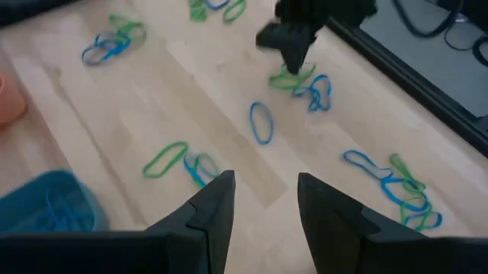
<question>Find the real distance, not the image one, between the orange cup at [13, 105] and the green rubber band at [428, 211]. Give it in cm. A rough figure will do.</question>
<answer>approximately 64 cm</answer>
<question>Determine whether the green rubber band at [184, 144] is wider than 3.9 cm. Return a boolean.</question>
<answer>false</answer>
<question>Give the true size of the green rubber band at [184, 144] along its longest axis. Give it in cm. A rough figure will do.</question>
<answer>approximately 8 cm</answer>
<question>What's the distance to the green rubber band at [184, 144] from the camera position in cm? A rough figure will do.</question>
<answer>approximately 39 cm</answer>
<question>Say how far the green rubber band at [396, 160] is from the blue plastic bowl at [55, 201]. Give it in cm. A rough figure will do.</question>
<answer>approximately 51 cm</answer>
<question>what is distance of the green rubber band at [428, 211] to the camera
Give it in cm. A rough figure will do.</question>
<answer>approximately 36 cm</answer>
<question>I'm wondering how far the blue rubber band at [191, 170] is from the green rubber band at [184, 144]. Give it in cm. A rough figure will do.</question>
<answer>approximately 4 cm</answer>
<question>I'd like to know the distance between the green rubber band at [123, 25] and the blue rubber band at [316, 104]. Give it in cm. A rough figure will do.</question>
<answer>approximately 40 cm</answer>
